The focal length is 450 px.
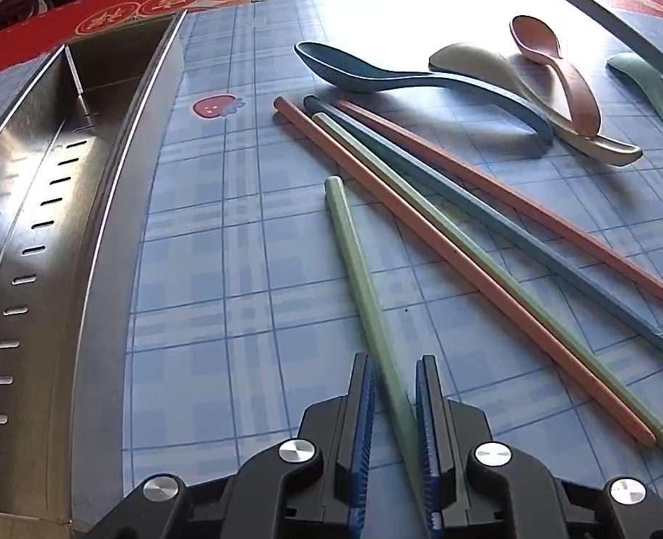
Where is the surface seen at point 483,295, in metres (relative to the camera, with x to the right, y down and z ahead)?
(0.052, 0.009, 0.146)

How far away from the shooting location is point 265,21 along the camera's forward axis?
308 mm

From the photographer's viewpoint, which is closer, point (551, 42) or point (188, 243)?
point (188, 243)

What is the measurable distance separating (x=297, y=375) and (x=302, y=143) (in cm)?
11.5

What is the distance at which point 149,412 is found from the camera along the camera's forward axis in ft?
0.412

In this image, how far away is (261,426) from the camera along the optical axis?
123 millimetres

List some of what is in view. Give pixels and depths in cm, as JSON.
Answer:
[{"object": "light green chopstick", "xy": [355, 265], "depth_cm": 15.2}, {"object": "green spoon", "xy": [662, 99], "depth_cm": 21.6}, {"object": "blue spoon", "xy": [386, 76], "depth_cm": 21.7}, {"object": "pink spoon", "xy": [552, 63], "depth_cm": 21.6}, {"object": "steel utensil tray", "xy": [12, 236], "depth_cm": 17.6}, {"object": "beige spoon", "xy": [480, 63], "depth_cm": 22.0}]

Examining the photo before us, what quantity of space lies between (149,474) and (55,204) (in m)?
0.142

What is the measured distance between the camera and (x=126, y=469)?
4.50 inches

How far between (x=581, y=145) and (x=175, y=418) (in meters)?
0.212

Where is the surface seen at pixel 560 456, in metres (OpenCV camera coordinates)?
(0.065, 0.056, 0.109)

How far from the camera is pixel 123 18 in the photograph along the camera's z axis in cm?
35.6

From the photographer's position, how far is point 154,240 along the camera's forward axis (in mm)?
170

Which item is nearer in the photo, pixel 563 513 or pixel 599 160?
pixel 563 513

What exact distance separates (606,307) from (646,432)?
0.163ft

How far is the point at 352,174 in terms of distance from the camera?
18.5 centimetres

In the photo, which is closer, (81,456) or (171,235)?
(81,456)

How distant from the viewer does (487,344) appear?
0.134 meters
